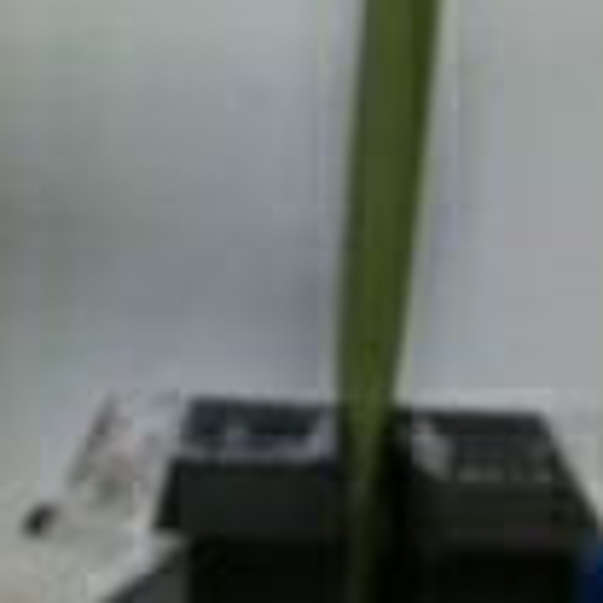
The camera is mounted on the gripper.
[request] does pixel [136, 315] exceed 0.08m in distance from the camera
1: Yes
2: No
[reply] 1
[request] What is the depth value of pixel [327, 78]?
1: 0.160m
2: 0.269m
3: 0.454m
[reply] 1
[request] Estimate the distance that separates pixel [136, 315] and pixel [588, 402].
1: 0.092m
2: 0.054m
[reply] 1
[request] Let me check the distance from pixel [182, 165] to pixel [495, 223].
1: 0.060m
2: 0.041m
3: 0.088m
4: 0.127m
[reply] 1
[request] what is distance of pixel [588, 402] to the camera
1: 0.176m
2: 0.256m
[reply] 1
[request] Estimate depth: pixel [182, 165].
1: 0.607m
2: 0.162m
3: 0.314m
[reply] 2
